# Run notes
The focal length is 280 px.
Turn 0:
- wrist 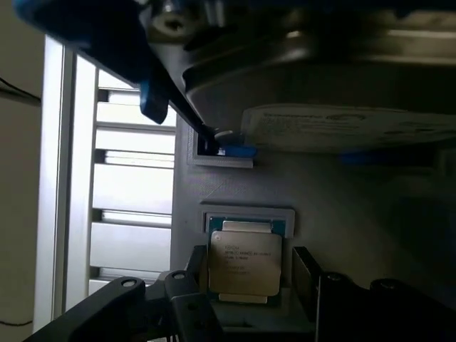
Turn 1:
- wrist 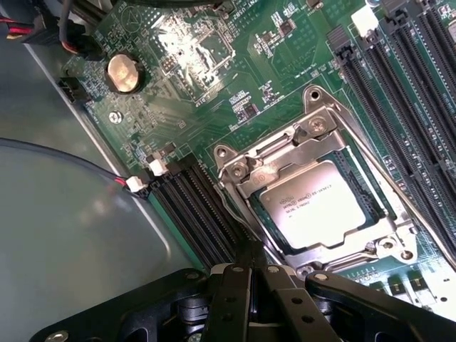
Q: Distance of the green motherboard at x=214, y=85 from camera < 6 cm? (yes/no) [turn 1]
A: No
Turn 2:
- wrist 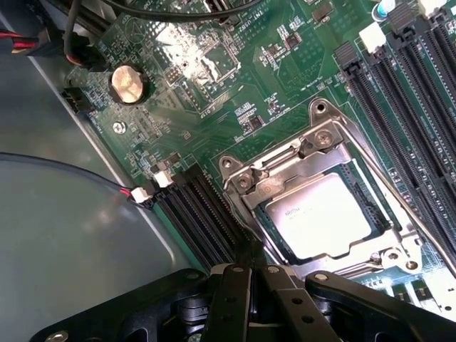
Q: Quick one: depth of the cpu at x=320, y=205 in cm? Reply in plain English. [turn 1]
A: The camera is 14.2 cm from the cpu at x=320, y=205.
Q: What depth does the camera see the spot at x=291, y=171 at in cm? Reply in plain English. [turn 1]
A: 14.3 cm from the camera.
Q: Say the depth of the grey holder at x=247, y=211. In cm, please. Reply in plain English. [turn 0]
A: The depth is 16.2 cm.
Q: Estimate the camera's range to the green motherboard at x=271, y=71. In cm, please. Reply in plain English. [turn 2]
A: Roughly 13.5 cm from the viewpoint.
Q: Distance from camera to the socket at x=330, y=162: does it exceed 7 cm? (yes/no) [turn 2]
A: Yes
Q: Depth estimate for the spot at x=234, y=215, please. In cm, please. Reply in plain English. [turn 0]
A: About 16.3 cm.
